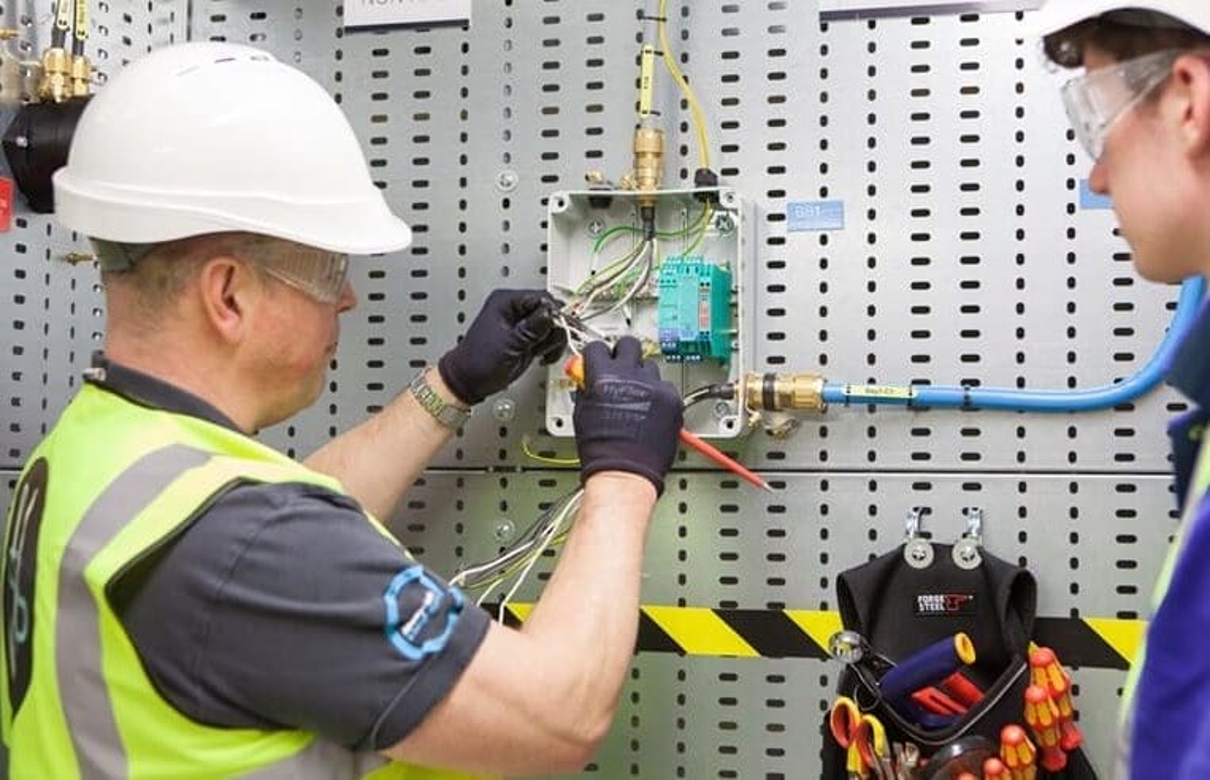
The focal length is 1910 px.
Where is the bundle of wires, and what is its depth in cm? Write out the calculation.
Pixel: (522, 552)
Opposite edges: (478, 600), (582, 498)
Apparent size = √((582 − 478)² + (600 − 498)²) = 146 px
True size ≈ 14.0 cm
Distance = focal length × true size / apparent size = 1910 × 14.0 / 146 = 183.2 cm
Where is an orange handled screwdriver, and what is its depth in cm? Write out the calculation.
Pixel: (684, 435)
Opposite edges: (565, 363), (773, 490)
Apparent size = √((773 − 565)² + (490 − 363)²) = 244 px
True size ≈ 22.4 cm
Distance = focal length × true size / apparent size = 1910 × 22.4 / 244 = 175.3 cm
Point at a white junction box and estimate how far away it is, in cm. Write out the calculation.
Pixel: (663, 302)
Opposite edges: (600, 191), (746, 432)
Apparent size = √((746 − 600)² + (432 − 191)²) = 282 px
True size ≈ 27.0 cm
Distance = focal length × true size / apparent size = 1910 × 27.0 / 282 = 182.9 cm
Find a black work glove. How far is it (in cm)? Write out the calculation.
Pixel: (625, 414)
Opposite edges: (603, 341), (657, 492)
Apparent size = √((657 − 603)² + (492 − 341)²) = 160 px
True size ≈ 13.8 cm
Distance = focal length × true size / apparent size = 1910 × 13.8 / 160 = 164.7 cm
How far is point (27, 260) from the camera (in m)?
1.904
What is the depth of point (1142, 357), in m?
1.777
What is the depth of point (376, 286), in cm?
197.0
